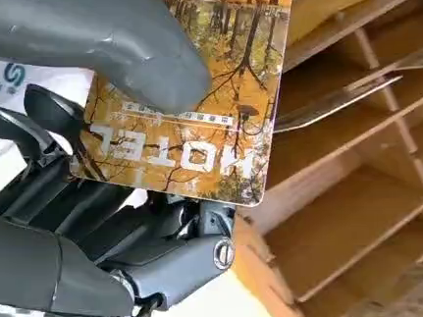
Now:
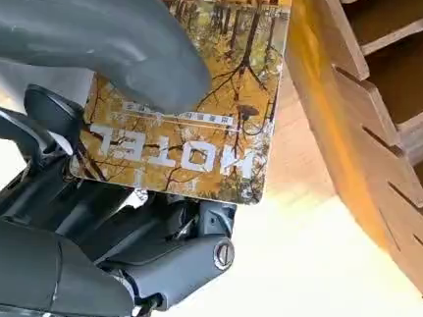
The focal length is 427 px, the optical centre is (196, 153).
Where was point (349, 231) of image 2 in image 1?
[232, 288]
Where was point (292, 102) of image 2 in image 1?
hidden
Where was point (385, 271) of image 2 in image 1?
out of view
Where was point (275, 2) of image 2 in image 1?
moved
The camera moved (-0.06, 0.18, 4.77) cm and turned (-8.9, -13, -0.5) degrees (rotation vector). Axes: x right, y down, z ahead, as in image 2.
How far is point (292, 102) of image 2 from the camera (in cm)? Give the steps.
Same point in image 1: hidden, so can't triangulate
Depth by eye ≈ 24.8 cm
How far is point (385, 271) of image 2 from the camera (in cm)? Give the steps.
Same point in image 1: out of view, so can't triangulate
Depth by eye ≈ 35.8 cm
